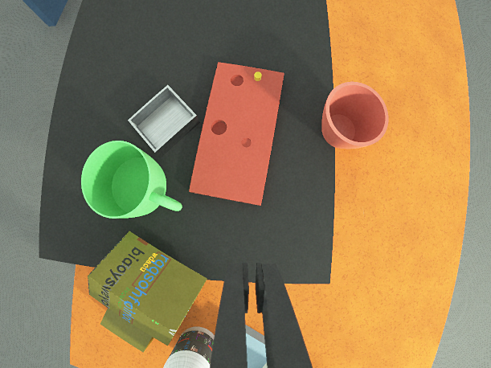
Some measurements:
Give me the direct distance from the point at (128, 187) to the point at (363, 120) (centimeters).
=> 32 cm
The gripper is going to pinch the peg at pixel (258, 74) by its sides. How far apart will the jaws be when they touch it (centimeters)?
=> 1 cm
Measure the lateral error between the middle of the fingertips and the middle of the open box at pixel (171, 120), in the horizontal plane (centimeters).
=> 19 cm
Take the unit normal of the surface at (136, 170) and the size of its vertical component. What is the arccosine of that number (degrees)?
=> 0°
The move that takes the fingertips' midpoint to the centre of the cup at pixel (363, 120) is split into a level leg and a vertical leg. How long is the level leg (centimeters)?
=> 19 cm
